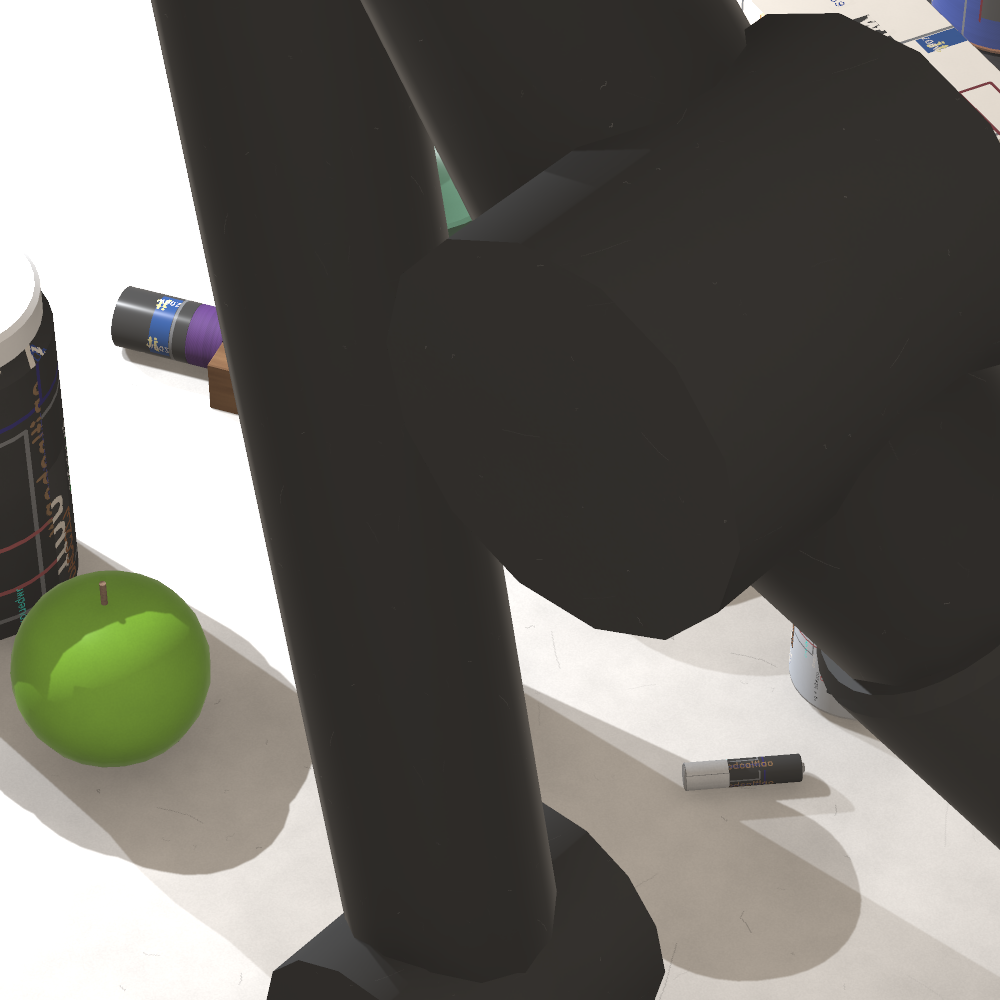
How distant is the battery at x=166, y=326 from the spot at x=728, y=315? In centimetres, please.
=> about 94 centimeters
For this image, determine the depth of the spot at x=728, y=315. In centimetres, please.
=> about 62 centimeters
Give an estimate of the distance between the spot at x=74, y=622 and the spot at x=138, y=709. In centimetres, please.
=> about 4 centimeters
